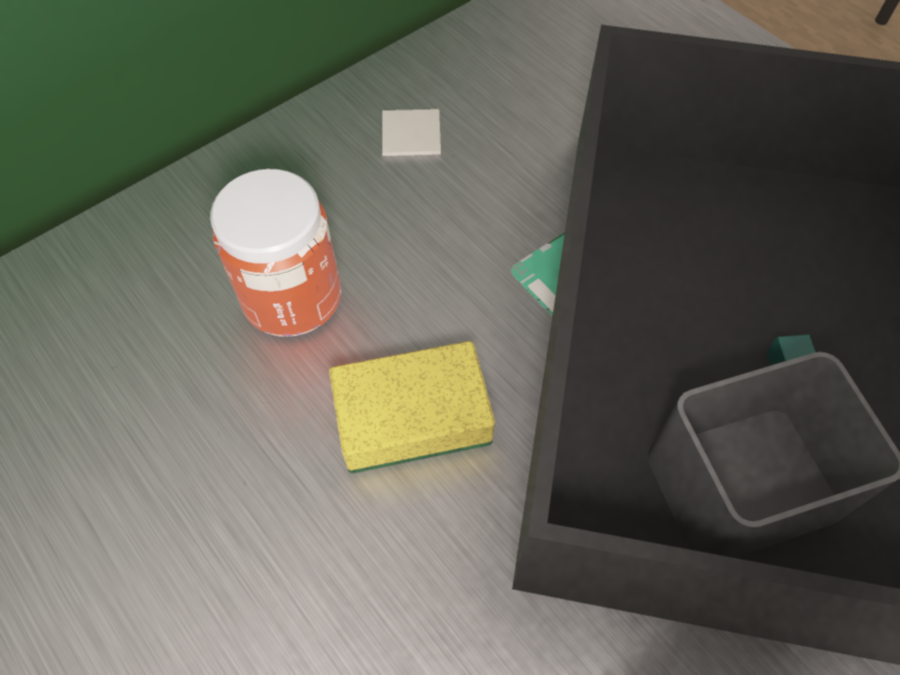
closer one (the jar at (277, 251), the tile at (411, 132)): the jar
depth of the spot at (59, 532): 0.521 meters
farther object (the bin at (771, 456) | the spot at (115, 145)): the spot at (115, 145)
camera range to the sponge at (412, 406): 0.527 meters
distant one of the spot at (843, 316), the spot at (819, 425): the spot at (843, 316)
